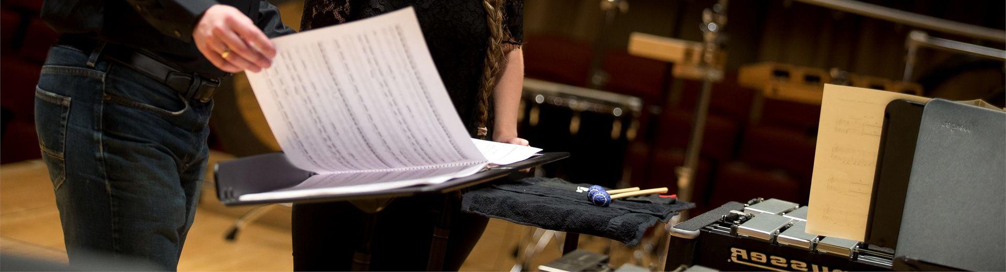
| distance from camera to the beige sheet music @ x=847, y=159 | 5.4 feet |
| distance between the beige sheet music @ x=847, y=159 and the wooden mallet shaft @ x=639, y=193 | 1.6 feet |
